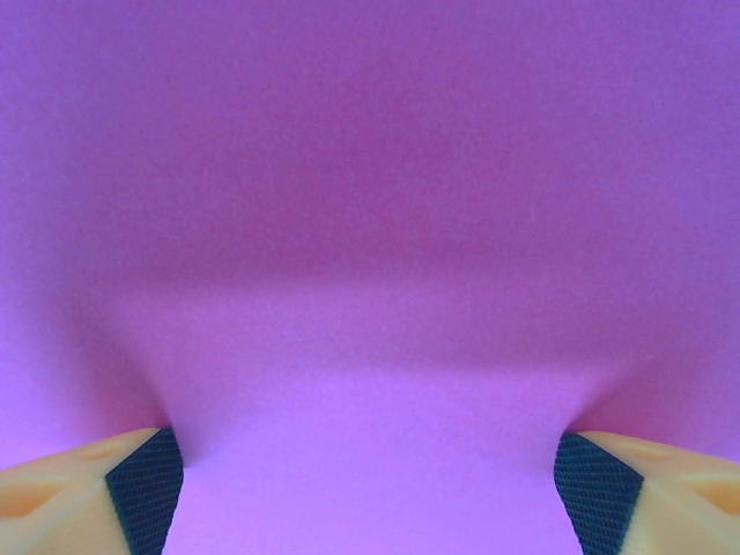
The range from the camera to the spot at pixel (437, 187) is 2.6 in.
From the lens, the spot at pixel (364, 244) is about 2.7 in away.
Out of the spot at pixel (704, 190) and the spot at pixel (355, 493), the one further from the camera is the spot at pixel (355, 493).
The segment joining the spot at pixel (725, 309) and the spot at pixel (364, 244) has a length of 2.4 in.
distance from the spot at pixel (697, 385) to the spot at pixel (605, 406) is roughly 0.6 in
The distance of the spot at pixel (355, 493) from the spot at pixel (704, 190) is about 3.4 in.
Seen from the camera, the spot at pixel (605, 406) lies at a depth of 3.3 in.
Looking through the camera, the spot at pixel (725, 309) is about 2.9 in away.
